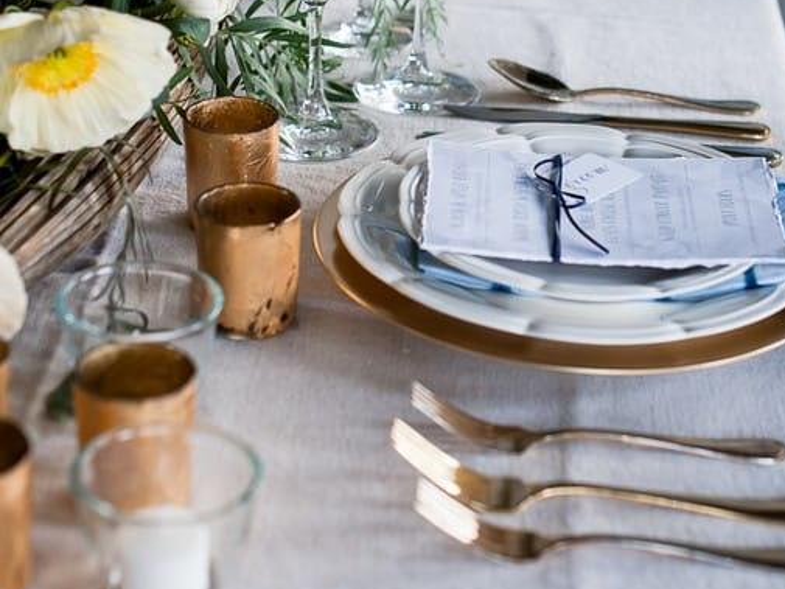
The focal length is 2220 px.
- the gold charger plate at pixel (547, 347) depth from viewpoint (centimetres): 117.7
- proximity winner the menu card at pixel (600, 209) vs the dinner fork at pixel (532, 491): dinner fork
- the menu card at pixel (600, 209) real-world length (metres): 0.206
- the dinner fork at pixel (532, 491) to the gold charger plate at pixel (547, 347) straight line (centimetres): 10.4
